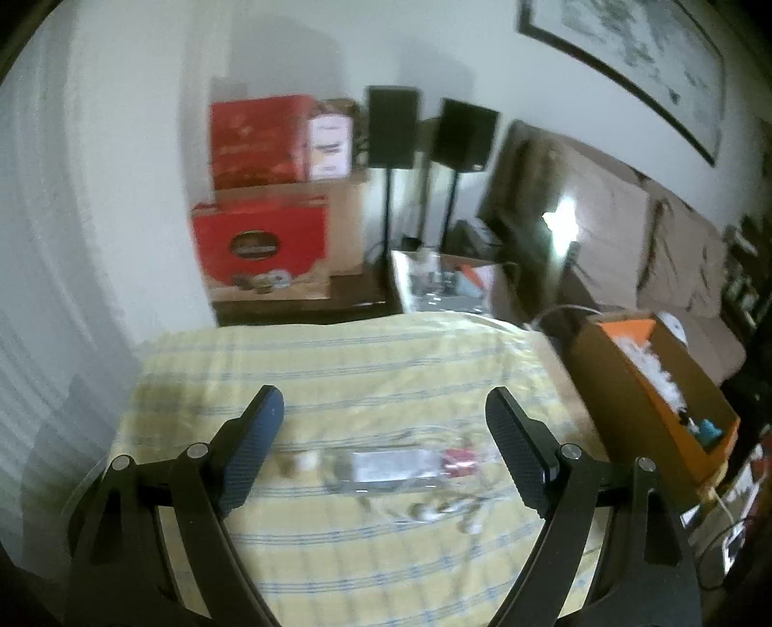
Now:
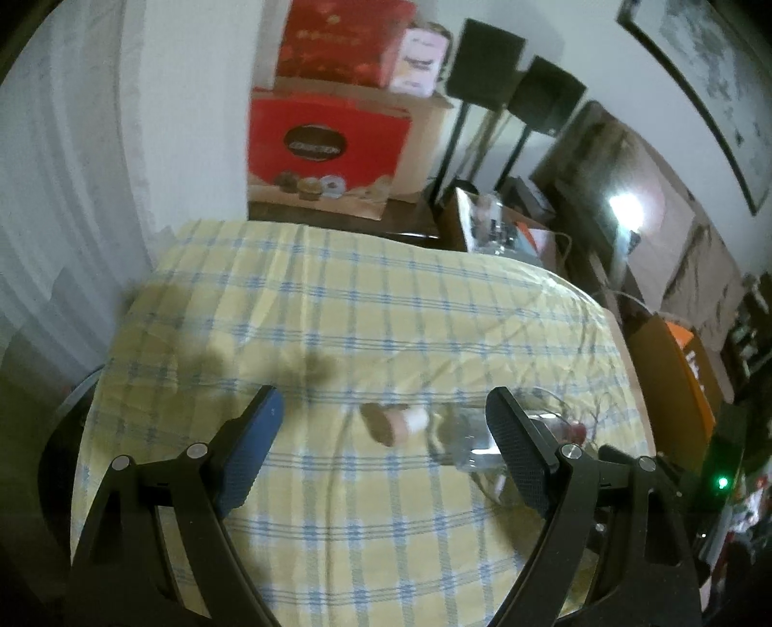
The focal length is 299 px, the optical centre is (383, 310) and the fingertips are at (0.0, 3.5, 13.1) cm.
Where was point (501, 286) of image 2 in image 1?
[400, 343]
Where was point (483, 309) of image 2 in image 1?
[379, 367]
